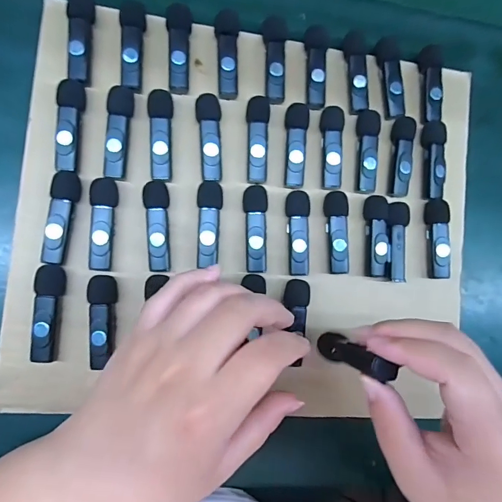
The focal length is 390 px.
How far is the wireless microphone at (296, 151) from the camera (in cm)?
30.2
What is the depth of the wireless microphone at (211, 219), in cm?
29.1
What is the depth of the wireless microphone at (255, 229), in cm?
29.5
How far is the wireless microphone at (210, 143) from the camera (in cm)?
29.4
